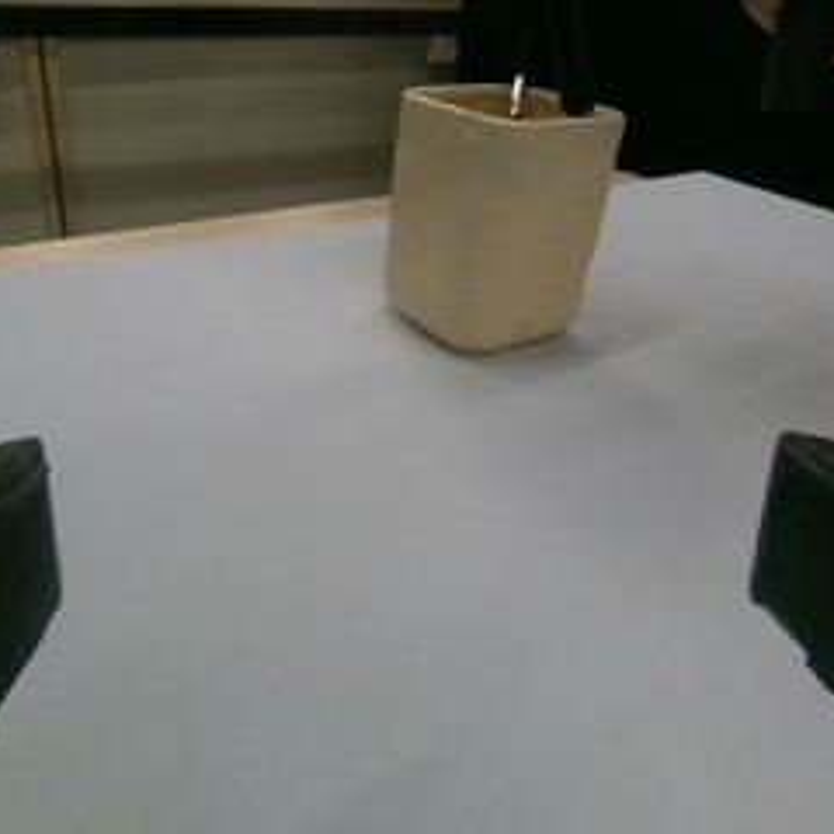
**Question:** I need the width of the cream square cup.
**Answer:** 94 mm

